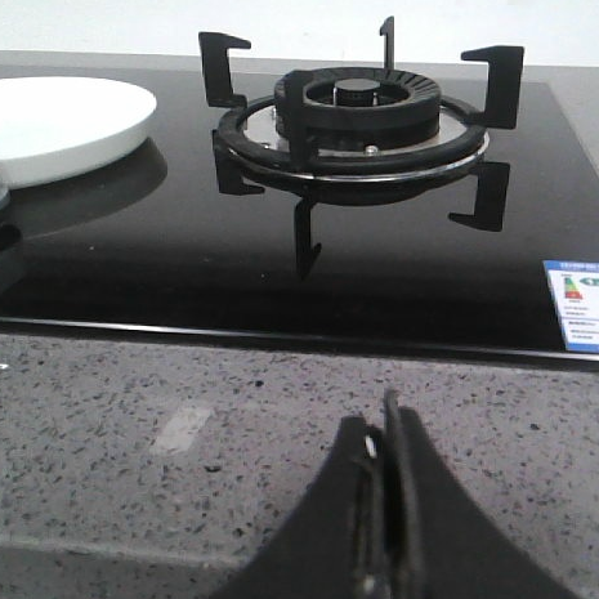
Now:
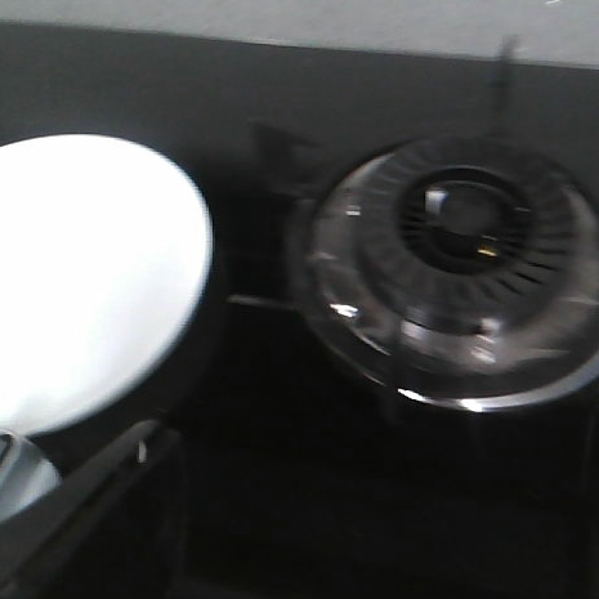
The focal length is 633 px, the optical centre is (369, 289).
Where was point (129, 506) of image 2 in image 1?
on the gripper
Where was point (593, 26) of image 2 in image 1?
[461, 76]
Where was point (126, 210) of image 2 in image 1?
[91, 111]
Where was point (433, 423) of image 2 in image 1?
[334, 189]
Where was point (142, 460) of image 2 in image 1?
on the gripper
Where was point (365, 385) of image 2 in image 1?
[280, 176]
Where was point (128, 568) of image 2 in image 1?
on the gripper
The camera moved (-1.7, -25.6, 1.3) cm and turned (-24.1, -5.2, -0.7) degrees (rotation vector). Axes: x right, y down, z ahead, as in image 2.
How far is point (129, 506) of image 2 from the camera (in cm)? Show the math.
In image 1: it moves with the camera, so can't triangulate
Estimated depth ≈ 9.6 cm
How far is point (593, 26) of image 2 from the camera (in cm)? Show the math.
In image 1: (461, 76)
Lens distortion: small
With the camera's turn undone = (461, 76) rotated by (24.1, 5.2, 0.7) degrees = (563, -303)
Parallax in y = -303 − 26 = -329 px
Pixels from centre = -303 − 289 = -592 px
Depth = (focal length × move down − pixels from centre × move ahead) ÷ parallax = (633 × (-25.6) − (-592) × 1.3) ÷ (-329) = (-16204.8 − (-769.6)) ÷ (-329) = -15435.2 ÷ (-329) = 46.9 cm
